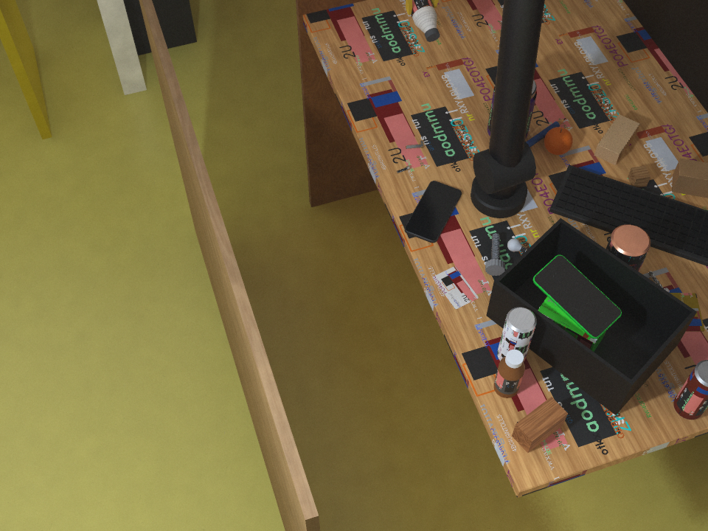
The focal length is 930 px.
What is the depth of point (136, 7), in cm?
310.2
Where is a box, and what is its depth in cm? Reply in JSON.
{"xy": [616, 139], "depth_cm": 198.4}
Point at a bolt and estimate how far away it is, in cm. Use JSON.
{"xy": [495, 261], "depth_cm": 180.7}
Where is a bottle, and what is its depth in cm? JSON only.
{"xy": [509, 374], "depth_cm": 161.5}
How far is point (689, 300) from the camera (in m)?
1.798
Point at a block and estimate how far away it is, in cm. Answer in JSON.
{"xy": [539, 424], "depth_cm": 159.9}
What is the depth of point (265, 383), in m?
1.436
